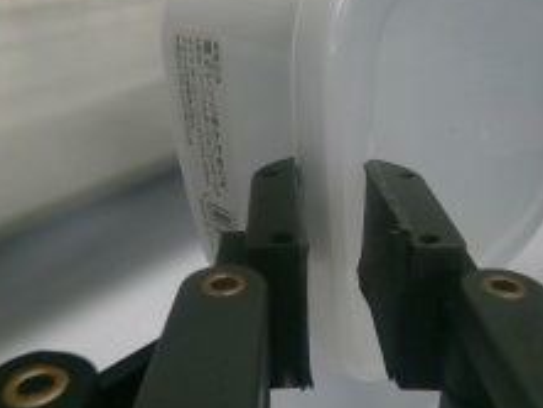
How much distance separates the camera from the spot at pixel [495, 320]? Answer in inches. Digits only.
2.6
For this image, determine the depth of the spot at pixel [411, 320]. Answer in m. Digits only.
0.082
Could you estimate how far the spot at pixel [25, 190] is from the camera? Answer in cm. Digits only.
22.2
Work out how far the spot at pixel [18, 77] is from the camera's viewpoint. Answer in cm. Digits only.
26.5
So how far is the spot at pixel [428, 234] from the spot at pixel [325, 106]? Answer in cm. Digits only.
3.7
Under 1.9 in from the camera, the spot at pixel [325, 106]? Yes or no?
no
